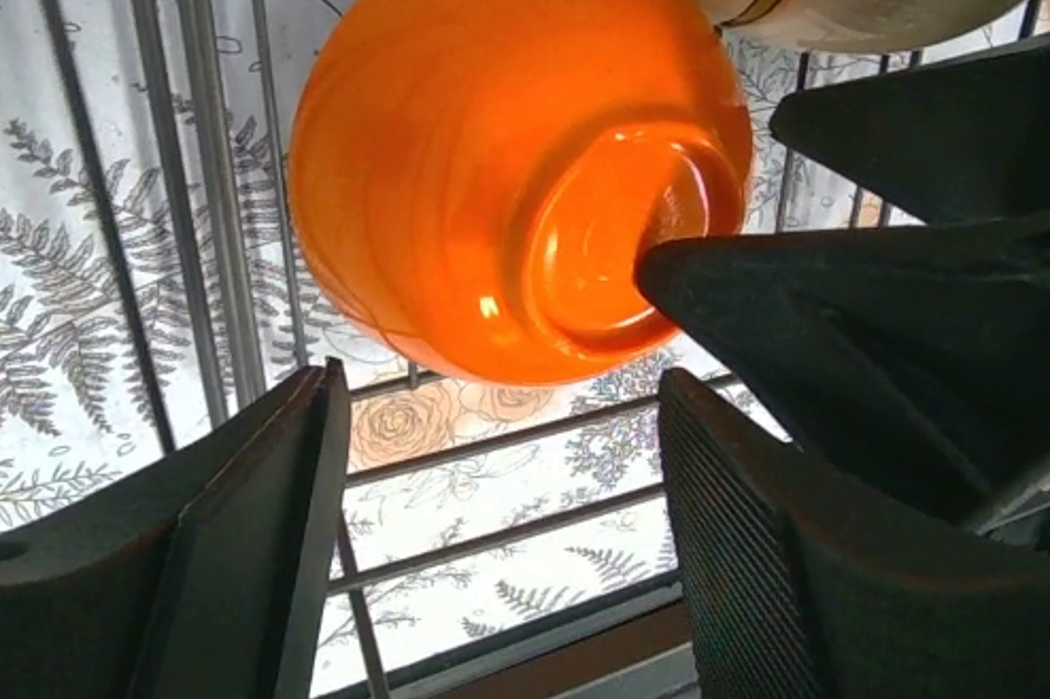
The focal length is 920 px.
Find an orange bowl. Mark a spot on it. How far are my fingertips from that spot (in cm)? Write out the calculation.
Where the fingertips would meet: at (496, 376), depth ≈ 14.9 cm
Orange bowl: at (521, 124), depth ≈ 17.5 cm
Ahead = object depth - fingertip depth = 17.5 - 14.9 = 2.6 cm
Right of the fingertips ≈ 0.4 cm
Down from the fingertips ≈ -4.5 cm
Total distance = sqrt(ahead^2 + right^2 + down^2) = sqrt(2.6^2 + 0.4^2 + (-4.5)^2) = 5.2 cm
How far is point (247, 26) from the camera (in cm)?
21.8
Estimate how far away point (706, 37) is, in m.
0.201
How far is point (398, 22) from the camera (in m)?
0.185
